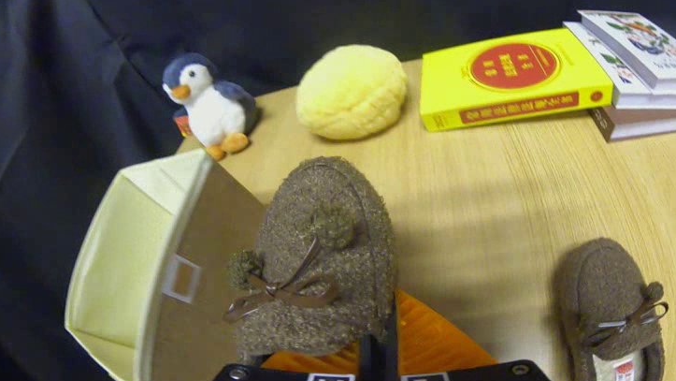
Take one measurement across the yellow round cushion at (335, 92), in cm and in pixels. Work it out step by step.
Physical span ≈ 15.3 cm
Opposite edges: (296, 92), (408, 92)
Span in pixels = 408 − 296 = 112 px
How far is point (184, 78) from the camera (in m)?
0.421
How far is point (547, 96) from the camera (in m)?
0.332
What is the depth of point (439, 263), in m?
0.296
